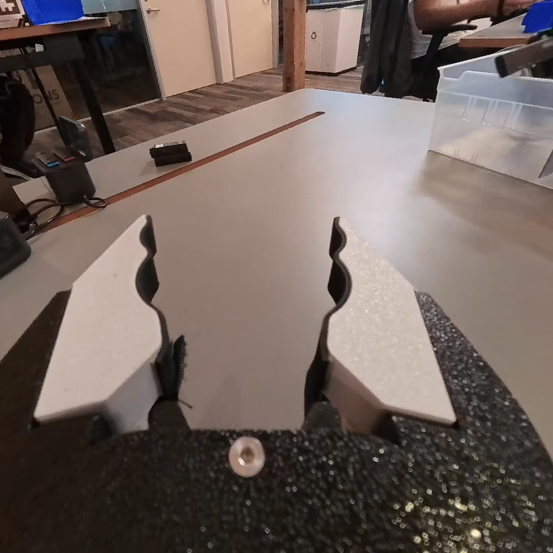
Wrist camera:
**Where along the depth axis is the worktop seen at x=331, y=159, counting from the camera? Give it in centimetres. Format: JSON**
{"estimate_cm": 43.1}

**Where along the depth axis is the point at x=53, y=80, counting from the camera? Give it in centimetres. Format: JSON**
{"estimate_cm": 276.8}

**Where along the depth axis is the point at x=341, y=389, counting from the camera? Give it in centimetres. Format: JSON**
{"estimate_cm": 7.4}

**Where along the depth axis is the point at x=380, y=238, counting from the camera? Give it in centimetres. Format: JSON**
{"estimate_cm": 29.8}

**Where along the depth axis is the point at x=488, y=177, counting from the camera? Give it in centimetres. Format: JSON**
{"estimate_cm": 37.9}

